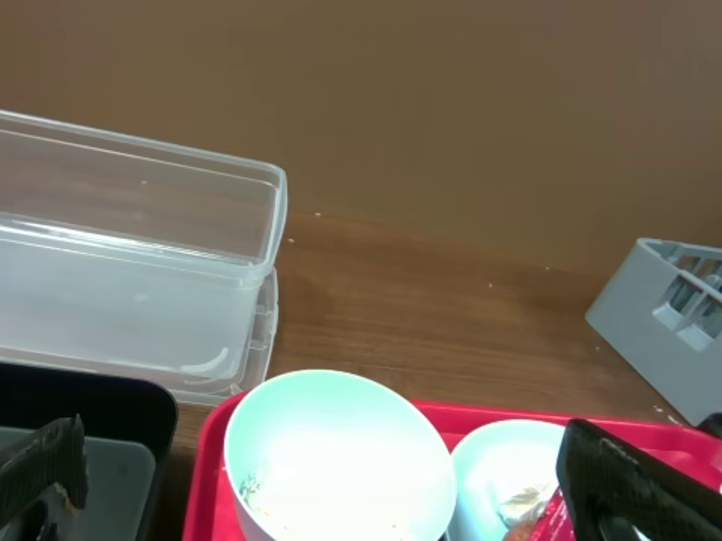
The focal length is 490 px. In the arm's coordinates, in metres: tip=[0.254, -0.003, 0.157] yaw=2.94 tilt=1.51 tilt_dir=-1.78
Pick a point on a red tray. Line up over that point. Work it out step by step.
Red tray: pixel (680, 445)
Spot straight below the gripper: below the picture
Gap right in the picture ≈ 0.319 m
Gap up in the picture ≈ 0.196 m
Picture right, in the arm's axes = (cos(yaw), sin(yaw)) = (cos(2.94), sin(2.94)) = (-0.980, 0.200)
Picture up, in the arm's axes = (-sin(yaw), cos(yaw)) = (-0.200, -0.980)
Move = gap right × picture right + gap up × picture up = 0.319 × (-0.980, 0.200) + 0.196 × (-0.200, -0.980) = (-0.352, -0.128) m
Goal = tip + move = (0.254, -0.003) + (-0.352, -0.128) = (-0.098, -0.131) m
Length of the move = √((-0.352)² + (-0.128)²) = 0.375 m
Lined up before moving (within 0.02 m)? 0.375 ≥ 0.02, so no
